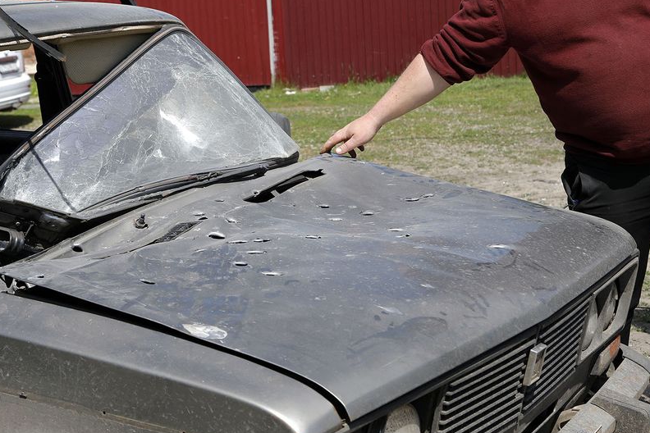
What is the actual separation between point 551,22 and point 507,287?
47.9 inches

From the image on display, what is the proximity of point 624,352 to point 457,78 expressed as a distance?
1149 millimetres

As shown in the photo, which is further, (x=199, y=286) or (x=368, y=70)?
(x=368, y=70)

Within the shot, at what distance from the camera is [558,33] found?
3.48 meters

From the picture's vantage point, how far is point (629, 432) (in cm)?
305

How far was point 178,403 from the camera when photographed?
2.18 meters

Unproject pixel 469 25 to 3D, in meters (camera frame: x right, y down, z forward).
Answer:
(0.52, -0.69, 3.64)

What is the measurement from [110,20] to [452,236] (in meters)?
1.53

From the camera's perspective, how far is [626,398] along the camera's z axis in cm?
308

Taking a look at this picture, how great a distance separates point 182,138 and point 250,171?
0.90ft

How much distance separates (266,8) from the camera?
15.1 m

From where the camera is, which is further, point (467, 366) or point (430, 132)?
point (430, 132)

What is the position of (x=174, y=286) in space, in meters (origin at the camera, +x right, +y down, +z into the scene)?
(-0.38, 0.18, 2.53)

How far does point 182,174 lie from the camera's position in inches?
133

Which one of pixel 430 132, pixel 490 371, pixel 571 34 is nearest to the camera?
pixel 490 371

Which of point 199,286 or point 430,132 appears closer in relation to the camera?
point 199,286

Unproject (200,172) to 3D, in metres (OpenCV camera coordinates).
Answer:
(-0.43, -0.15, 3.43)

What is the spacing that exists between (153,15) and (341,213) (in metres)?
1.20

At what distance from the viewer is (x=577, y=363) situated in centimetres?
304

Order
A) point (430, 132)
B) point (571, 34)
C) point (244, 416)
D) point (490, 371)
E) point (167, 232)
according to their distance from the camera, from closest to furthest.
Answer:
point (244, 416), point (490, 371), point (167, 232), point (571, 34), point (430, 132)

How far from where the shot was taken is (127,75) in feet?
11.7

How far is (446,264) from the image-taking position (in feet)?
9.03

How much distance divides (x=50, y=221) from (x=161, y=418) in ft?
3.08
